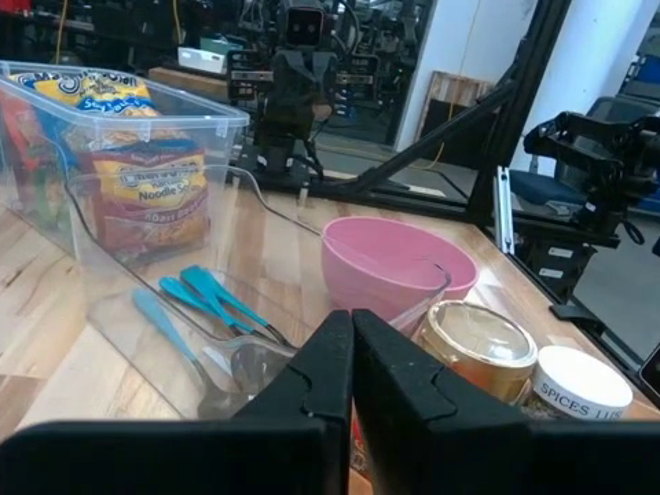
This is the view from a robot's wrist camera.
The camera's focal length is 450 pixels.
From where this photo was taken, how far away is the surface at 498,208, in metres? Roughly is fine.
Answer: 0.73 m
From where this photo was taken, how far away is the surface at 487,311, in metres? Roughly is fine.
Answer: 0.27 m
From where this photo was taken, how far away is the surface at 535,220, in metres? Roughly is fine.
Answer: 0.84 m
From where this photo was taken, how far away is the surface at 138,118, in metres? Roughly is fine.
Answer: 0.36 m
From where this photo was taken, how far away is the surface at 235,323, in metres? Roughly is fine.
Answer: 0.38 m
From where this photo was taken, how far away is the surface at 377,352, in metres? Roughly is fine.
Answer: 0.08 m
